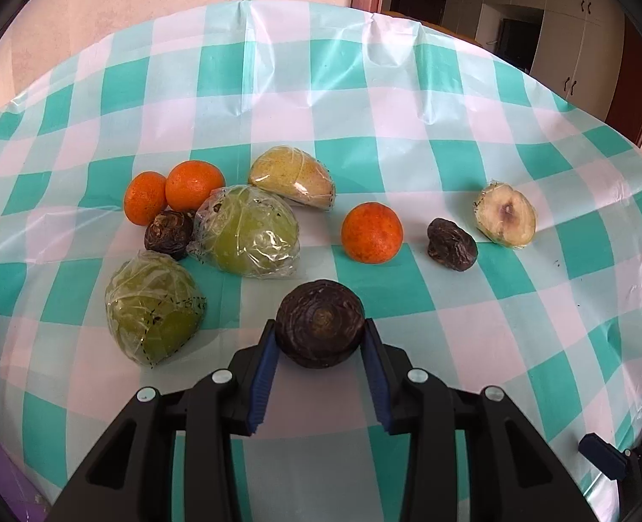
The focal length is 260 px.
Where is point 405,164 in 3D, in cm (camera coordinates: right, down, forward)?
(7.8, -8.9, 22.1)

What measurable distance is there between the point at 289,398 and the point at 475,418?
0.268 feet

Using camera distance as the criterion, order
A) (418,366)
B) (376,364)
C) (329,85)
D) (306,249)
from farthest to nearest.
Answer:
(329,85), (306,249), (418,366), (376,364)

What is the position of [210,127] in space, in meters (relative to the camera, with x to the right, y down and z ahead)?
(-0.103, -0.126, 0.207)

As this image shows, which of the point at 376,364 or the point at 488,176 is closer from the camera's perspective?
the point at 376,364

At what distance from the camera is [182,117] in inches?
7.77

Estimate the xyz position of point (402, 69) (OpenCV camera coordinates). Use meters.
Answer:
(0.083, -0.198, 0.207)

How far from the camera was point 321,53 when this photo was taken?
0.642 feet

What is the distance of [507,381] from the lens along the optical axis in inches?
4.62

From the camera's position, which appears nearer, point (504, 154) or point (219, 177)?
point (219, 177)

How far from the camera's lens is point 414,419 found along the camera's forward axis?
63 millimetres

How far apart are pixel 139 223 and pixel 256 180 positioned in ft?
0.314

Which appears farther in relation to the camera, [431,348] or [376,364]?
[431,348]

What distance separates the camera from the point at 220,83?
194mm

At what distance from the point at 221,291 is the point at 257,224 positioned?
0.044m

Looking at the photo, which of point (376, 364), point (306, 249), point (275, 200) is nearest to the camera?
point (376, 364)

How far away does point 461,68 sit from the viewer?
19.9cm

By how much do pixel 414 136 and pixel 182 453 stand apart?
295 millimetres

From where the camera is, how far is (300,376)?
11.7 centimetres

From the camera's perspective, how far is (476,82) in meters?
0.205

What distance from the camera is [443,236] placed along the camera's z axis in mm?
158

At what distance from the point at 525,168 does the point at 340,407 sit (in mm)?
289

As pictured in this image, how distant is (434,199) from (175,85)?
269 millimetres
